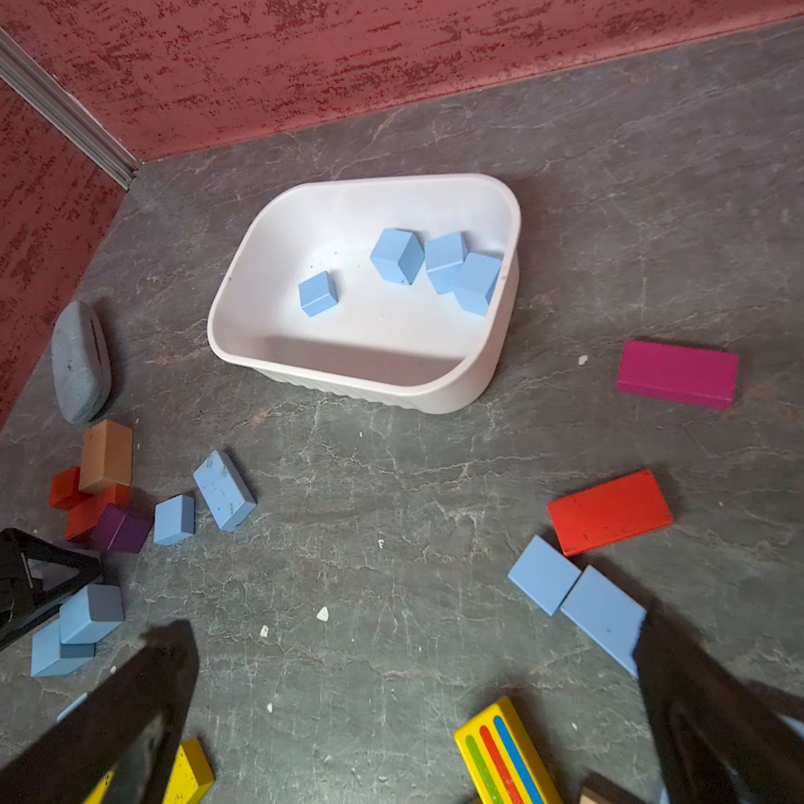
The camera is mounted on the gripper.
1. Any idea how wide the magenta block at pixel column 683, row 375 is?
0.032 m
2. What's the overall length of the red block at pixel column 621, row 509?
0.060 m
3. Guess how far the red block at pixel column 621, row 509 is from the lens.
0.252 m
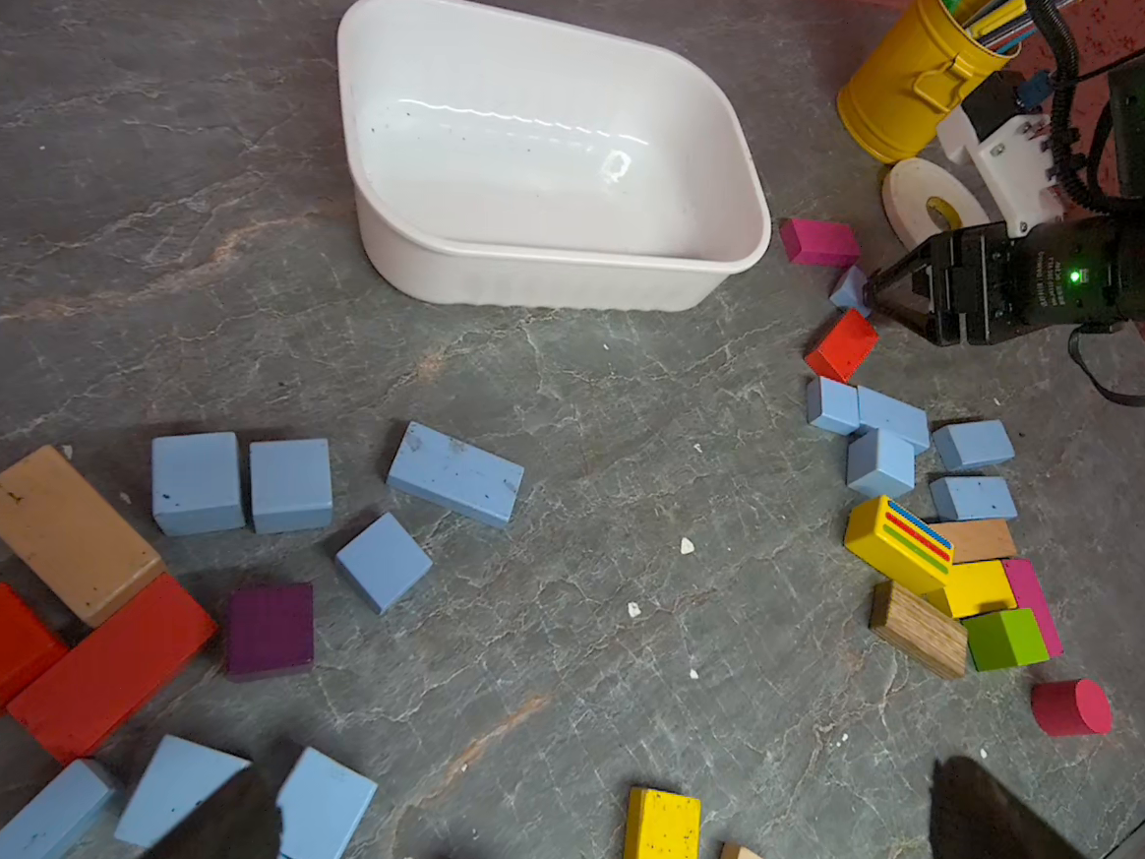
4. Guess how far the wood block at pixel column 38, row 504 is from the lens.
0.238 m
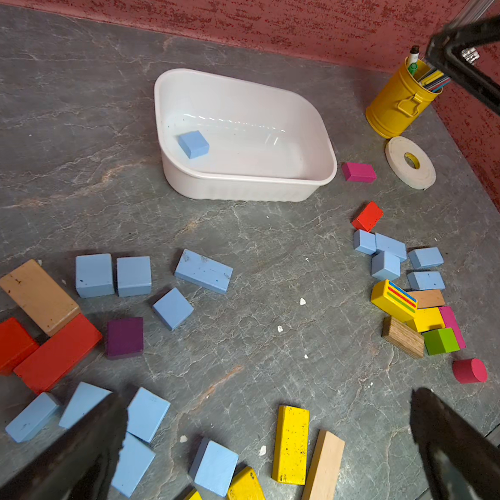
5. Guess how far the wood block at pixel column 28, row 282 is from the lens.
0.247 m
